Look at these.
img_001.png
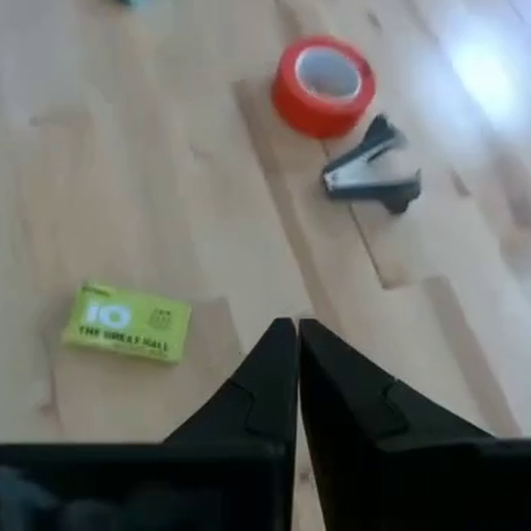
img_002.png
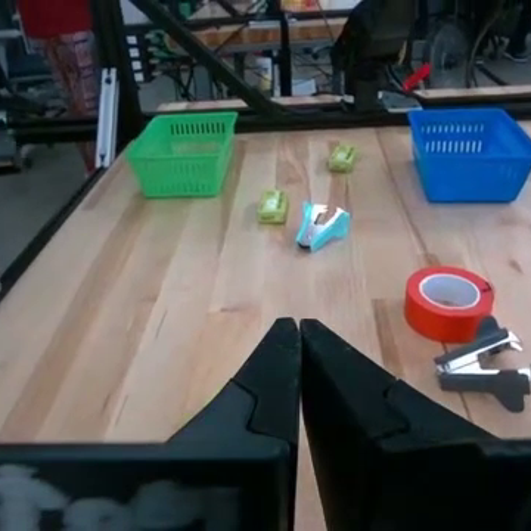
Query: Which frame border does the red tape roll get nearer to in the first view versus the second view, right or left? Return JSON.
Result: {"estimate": "left"}
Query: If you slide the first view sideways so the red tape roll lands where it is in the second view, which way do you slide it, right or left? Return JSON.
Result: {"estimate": "right"}
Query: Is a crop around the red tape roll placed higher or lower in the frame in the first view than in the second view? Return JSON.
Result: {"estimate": "higher"}
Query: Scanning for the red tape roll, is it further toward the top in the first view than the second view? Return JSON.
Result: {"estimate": "yes"}
